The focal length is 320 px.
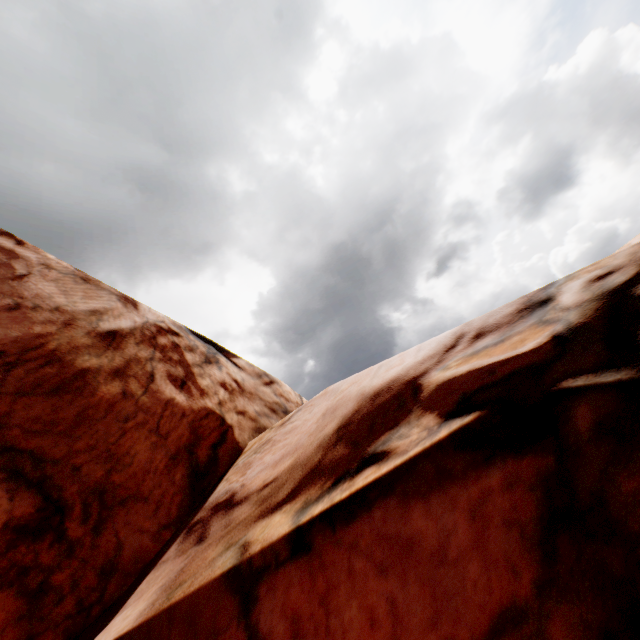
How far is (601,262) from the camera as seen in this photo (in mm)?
3473

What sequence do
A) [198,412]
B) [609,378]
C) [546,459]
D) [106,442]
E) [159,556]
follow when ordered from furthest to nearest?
1. [198,412]
2. [106,442]
3. [159,556]
4. [546,459]
5. [609,378]

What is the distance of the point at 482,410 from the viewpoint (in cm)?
259

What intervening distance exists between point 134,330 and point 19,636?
180 inches

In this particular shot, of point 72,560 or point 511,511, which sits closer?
point 511,511

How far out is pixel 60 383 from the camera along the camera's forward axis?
4.98 metres

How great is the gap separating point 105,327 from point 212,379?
2462mm

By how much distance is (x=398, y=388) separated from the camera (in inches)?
162

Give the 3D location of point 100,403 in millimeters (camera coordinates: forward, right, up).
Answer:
(5262, -3609, -1373)

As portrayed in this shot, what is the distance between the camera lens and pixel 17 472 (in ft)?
13.8

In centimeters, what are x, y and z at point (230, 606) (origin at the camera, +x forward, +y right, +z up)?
(292, -82, -262)

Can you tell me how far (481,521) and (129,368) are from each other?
607 cm

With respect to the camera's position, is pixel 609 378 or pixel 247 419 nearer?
pixel 609 378

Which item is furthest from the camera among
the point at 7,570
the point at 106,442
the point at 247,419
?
the point at 247,419

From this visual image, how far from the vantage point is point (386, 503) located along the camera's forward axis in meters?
2.63

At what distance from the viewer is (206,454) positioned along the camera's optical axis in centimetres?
615

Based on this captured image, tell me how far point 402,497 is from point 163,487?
4586 millimetres

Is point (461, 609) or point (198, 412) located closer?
point (461, 609)

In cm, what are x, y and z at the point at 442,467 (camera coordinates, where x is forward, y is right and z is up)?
(254, 97, -117)

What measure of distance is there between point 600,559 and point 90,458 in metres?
6.06

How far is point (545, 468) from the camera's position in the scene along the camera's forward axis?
86.9 inches

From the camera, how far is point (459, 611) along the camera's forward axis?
2082 millimetres

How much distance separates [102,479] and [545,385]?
5985 mm
